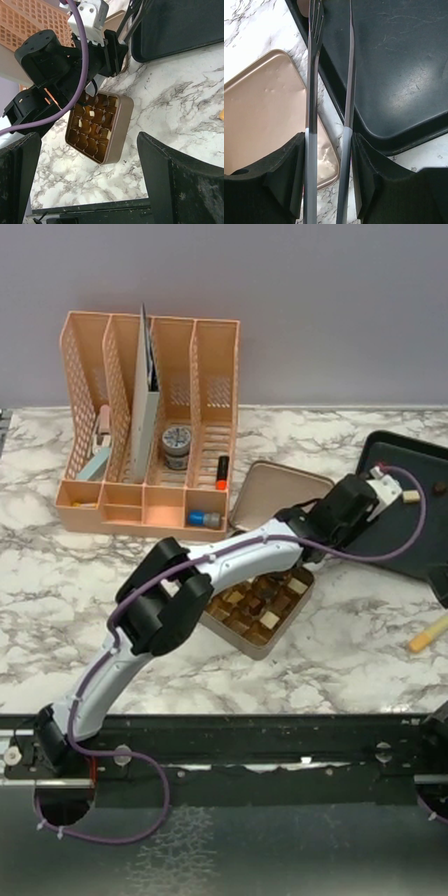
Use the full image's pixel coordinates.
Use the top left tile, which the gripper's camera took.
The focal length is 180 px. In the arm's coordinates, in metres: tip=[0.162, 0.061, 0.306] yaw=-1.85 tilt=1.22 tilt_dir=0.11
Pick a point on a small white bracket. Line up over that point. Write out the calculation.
Small white bracket: at (92, 10)
Spot straight below the gripper: (206, 140)
Gap right in the picture ≈ -0.066 m
Gap up in the picture ≈ 0.197 m
Picture right, in the arm's axes = (cos(yaw), sin(yaw)) = (cos(-1.85), sin(-1.85)) = (-0.276, -0.961)
Picture up, in the arm's axes = (-sin(yaw), cos(yaw)) = (0.961, -0.276)
Move = gap right × picture right + gap up × picture up = -0.066 × (-0.276, -0.961) + 0.197 × (0.961, -0.276) = (0.208, 0.009) m
Goal = tip + move = (0.162, 0.061) + (0.208, 0.009) = (0.370, 0.070) m
Distance to move = √(0.208² + 0.009²) = 0.208 m
Lined up before the move (within 0.02 m)? 0.208 ≥ 0.02, so no
